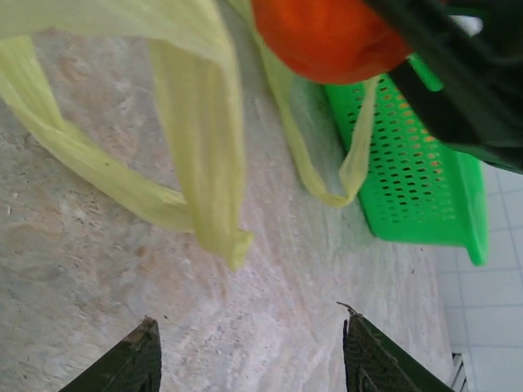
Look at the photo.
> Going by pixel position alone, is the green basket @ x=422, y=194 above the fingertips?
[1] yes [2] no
1
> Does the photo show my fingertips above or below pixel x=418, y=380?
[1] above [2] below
1
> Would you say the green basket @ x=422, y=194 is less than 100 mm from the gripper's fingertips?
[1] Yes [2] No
2
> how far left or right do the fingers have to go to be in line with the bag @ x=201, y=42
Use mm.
Left 11 mm.
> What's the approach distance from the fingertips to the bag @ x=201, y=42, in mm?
12 mm.
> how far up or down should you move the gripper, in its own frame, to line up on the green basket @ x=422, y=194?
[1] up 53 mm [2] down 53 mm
2
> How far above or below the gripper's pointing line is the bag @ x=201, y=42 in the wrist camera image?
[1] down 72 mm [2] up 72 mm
2
